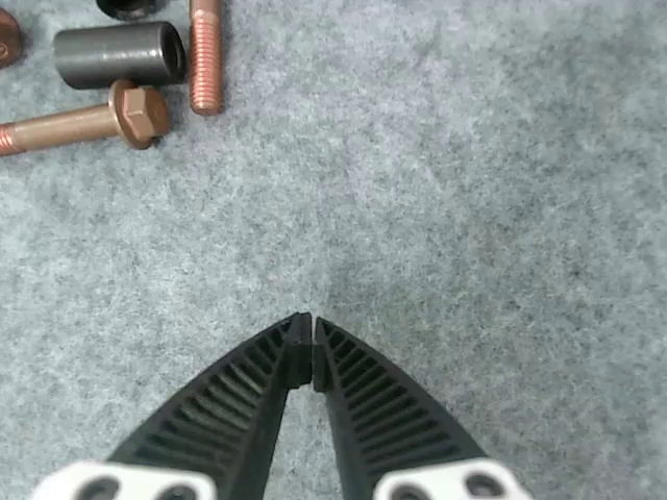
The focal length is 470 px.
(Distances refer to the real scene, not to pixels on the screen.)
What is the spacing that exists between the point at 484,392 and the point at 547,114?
0.084m

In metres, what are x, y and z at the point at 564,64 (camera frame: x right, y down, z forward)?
(0.066, -0.056, 0.142)

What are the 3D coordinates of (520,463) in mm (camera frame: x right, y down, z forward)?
(49, 59, 130)

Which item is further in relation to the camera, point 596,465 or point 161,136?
point 161,136

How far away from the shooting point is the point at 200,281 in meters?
0.143

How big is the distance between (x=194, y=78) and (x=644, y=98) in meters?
0.134

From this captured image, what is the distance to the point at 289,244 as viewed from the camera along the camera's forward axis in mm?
143

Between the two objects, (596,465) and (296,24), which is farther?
(296,24)

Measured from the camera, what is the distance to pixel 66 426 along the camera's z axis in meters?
0.141

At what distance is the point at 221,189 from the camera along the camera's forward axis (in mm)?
146

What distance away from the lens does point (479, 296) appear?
0.136 metres

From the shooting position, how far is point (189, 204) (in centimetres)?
14.7

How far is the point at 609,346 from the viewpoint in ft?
0.434

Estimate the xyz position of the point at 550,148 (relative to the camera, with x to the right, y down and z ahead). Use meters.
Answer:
(0.061, -0.030, 0.140)

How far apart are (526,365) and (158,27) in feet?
0.467

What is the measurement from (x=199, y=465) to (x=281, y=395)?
0.102 feet

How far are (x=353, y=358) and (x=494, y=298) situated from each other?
4.8cm

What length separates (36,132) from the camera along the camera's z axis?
14.2cm

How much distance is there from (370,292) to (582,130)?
0.258 feet

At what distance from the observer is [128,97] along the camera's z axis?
135mm
